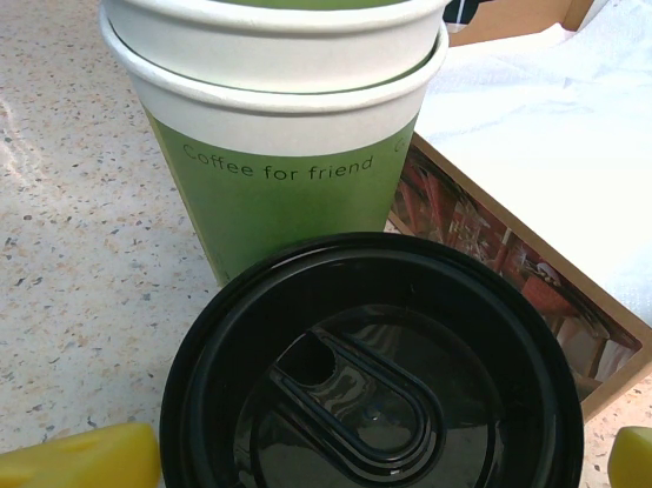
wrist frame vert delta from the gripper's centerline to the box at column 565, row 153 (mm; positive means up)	28
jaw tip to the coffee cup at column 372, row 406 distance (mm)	23
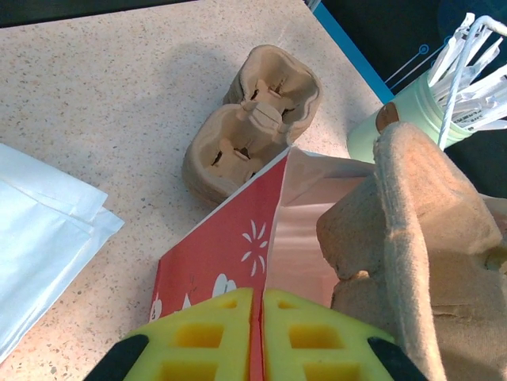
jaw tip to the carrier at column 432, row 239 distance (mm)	92
